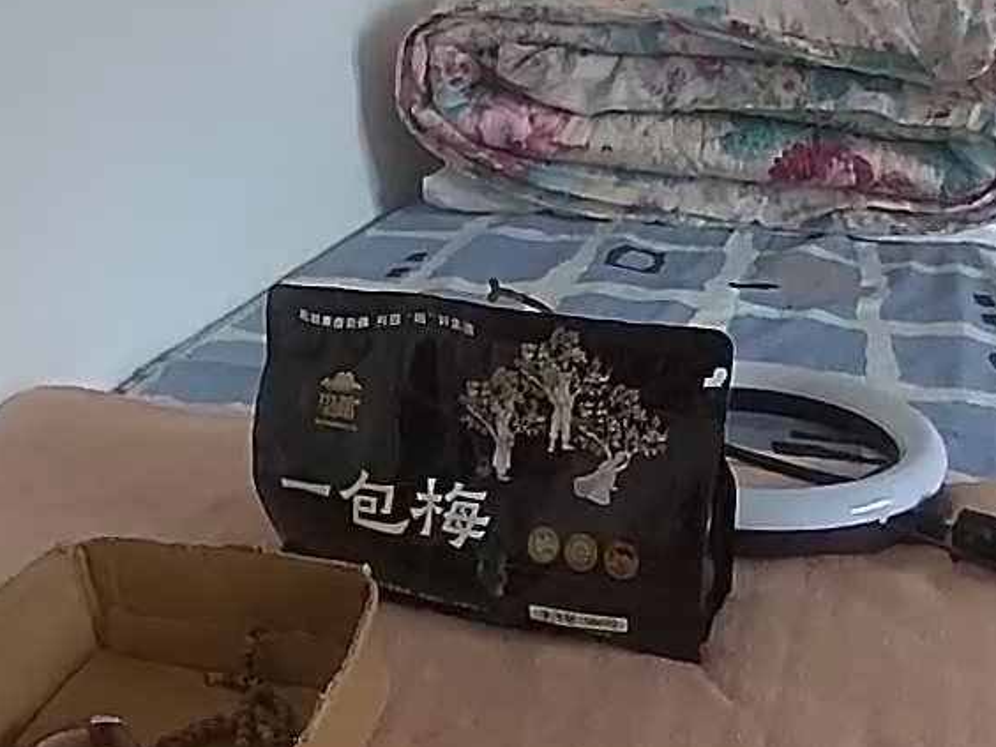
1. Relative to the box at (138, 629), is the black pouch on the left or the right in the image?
right
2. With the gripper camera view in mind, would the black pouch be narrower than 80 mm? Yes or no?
no
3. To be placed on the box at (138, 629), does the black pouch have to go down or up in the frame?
down
